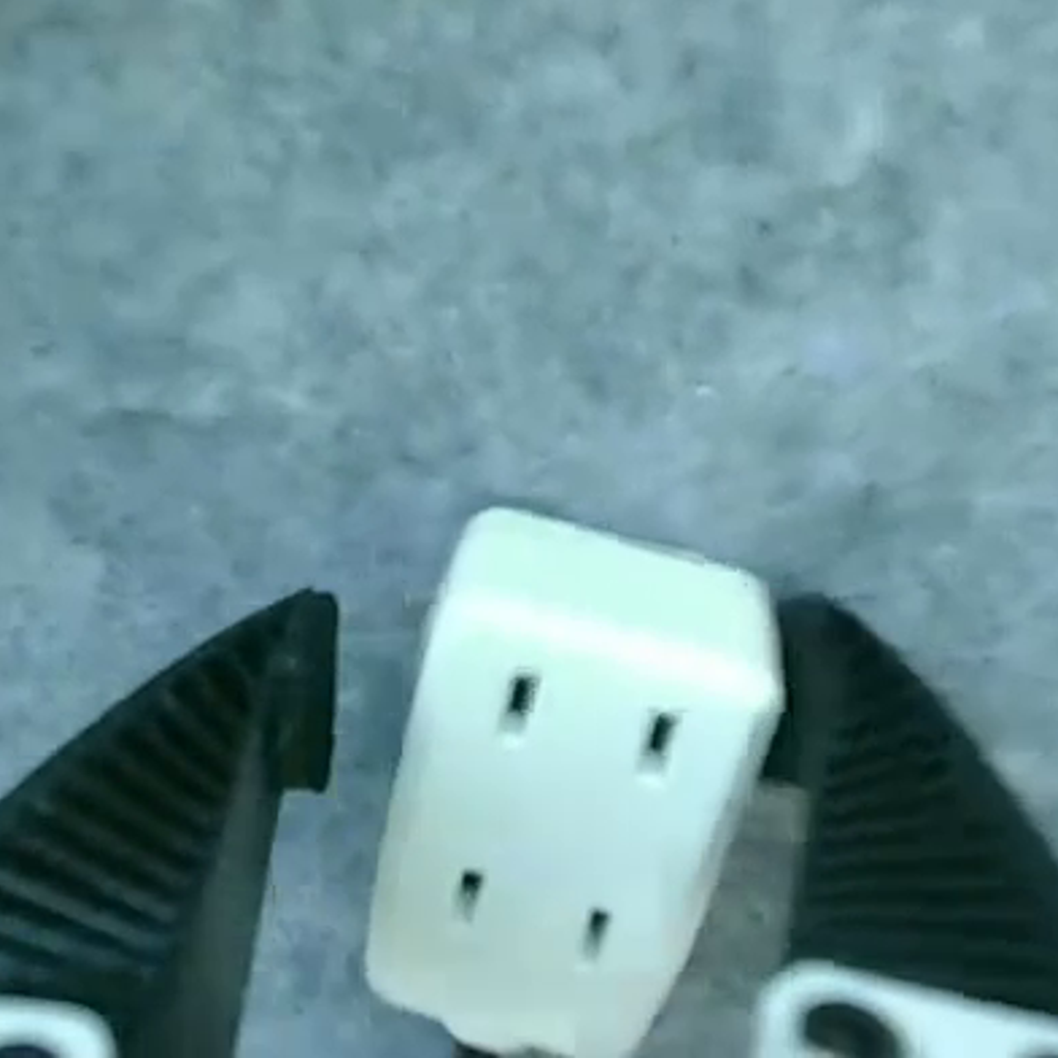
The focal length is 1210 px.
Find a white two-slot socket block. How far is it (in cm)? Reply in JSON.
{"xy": [597, 692], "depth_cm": 12.1}
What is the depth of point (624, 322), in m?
0.136
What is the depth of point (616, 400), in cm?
13.9
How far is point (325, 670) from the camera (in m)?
0.122
